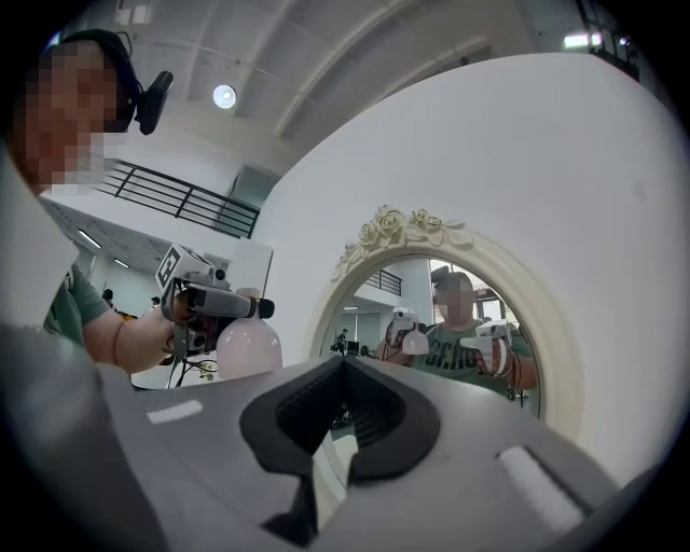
Along the viewing direction, how far away is the spot at column 330, row 360 (millimetres)? A rough figure will do.

101 millimeters

How far apart, point to point, are the spot at column 330, row 360 and the spot at column 250, row 246 (millimetres)? A rough figure will do.

1224 millimeters

How far is the spot at column 488, row 208 to the spot at column 418, row 149 (millimetres)? A rough figure will do.

252 millimeters

Which of these two is further from the camera: the spot at column 488, row 208, the spot at column 265, row 188?

the spot at column 265, row 188

The spot at column 418, row 149 — depth (millimetres)? A rough figure will do.

317 millimeters

Not the pixel distance, the real one: how far is the spot at column 197, row 340 from the spot at column 245, row 336 (millimetres)? A rough figure will do.

94 millimeters

